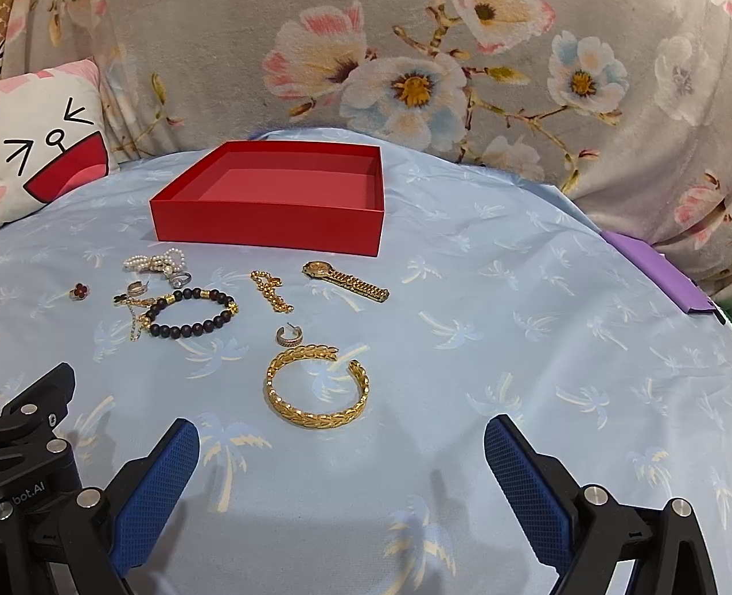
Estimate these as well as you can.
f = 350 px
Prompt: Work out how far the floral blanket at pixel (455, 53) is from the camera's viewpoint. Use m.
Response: ~0.477 m

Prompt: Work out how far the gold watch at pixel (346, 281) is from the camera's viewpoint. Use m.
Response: ~0.301 m

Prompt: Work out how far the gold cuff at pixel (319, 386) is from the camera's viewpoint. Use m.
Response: ~0.201 m

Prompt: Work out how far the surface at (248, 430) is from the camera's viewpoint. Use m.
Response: ~0.167 m

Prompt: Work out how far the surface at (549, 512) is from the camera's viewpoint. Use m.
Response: ~0.066 m

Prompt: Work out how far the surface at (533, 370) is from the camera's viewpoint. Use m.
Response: ~0.233 m

